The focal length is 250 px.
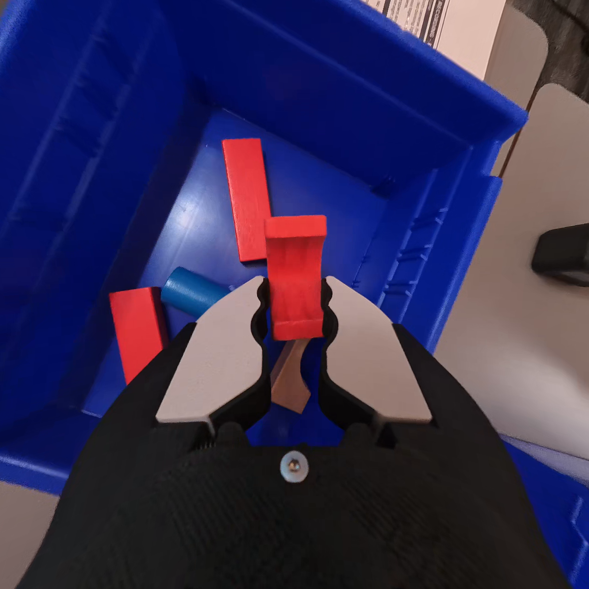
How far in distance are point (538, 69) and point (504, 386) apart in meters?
0.320

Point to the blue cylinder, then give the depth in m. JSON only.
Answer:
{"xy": [191, 293], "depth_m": 0.172}

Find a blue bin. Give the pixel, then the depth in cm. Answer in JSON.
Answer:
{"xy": [318, 79], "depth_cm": 14.4}

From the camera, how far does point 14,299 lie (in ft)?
0.427

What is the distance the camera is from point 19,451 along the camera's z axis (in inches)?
5.80

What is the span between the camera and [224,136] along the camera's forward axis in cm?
19.7

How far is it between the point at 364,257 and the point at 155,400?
0.627ft

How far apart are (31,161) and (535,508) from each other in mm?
409

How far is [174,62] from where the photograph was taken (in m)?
0.164

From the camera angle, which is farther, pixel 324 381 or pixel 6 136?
pixel 6 136

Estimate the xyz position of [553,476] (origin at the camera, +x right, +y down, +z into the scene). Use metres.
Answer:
(0.212, 0.149, 0.202)

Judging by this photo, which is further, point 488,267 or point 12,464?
point 488,267

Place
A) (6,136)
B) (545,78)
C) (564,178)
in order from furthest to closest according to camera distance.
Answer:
(545,78)
(564,178)
(6,136)

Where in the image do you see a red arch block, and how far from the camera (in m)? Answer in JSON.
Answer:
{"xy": [294, 277], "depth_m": 0.138}

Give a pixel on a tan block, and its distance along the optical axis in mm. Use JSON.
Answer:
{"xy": [288, 385], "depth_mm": 182}

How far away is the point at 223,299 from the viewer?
10.8 cm

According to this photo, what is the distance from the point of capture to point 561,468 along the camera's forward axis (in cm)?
21.9

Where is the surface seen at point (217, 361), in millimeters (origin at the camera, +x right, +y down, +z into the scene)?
(-24, 21, 78)

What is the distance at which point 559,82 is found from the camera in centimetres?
104.1

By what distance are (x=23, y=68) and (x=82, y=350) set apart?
169 millimetres

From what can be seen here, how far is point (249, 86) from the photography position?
167 mm
